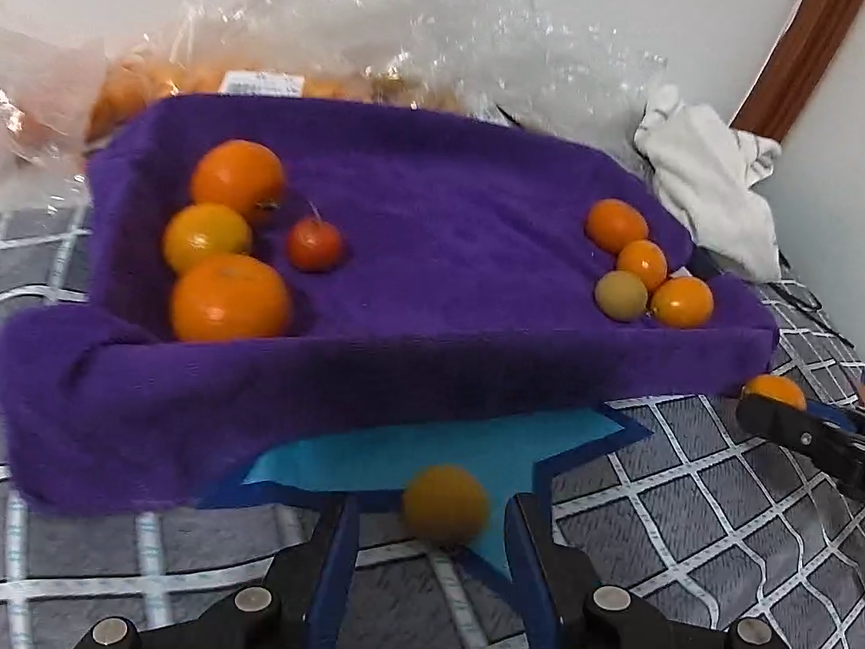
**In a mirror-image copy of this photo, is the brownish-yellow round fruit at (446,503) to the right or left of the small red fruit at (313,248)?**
left

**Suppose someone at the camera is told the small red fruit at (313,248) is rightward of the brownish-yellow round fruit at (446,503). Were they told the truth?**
no

